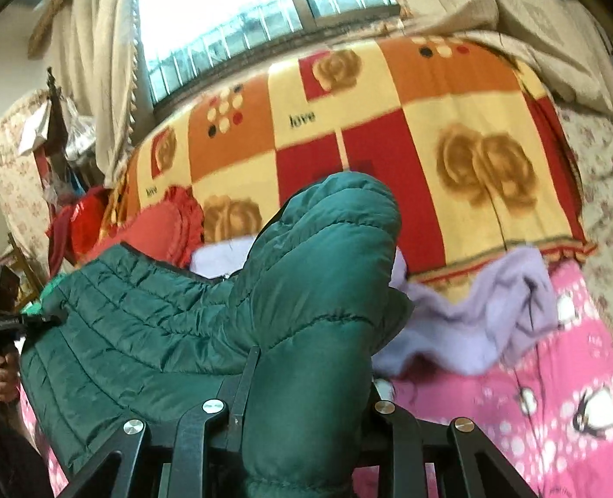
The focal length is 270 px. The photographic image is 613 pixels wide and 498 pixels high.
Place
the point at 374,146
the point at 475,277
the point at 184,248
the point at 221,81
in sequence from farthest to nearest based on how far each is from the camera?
the point at 221,81 → the point at 184,248 → the point at 374,146 → the point at 475,277

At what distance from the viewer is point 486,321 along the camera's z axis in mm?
275

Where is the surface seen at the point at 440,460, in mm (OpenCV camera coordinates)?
(44, 64, 56)

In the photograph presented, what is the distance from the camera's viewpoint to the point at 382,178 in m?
0.426

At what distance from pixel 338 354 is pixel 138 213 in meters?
0.731

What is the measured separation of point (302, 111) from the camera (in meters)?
0.496

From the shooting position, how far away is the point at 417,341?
0.277m

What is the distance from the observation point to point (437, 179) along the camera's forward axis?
38.1 centimetres

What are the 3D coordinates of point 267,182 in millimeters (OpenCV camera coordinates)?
(-76, -135, 524)

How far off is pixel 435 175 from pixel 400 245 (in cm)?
13.1

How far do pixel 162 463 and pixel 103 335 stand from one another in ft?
0.767

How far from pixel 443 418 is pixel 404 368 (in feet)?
0.249

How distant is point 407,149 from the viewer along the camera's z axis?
406 millimetres

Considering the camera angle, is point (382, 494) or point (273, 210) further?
point (273, 210)

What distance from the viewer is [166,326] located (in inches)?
8.62

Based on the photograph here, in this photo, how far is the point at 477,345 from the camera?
0.863ft

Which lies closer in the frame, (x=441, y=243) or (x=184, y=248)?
(x=441, y=243)

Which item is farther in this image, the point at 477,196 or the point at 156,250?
the point at 156,250

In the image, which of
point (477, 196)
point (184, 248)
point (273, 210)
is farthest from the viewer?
point (184, 248)

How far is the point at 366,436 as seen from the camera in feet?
0.220

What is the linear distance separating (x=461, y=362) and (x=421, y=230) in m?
0.208

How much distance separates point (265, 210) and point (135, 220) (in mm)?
386

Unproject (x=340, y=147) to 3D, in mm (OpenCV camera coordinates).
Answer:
(62, -185, 462)
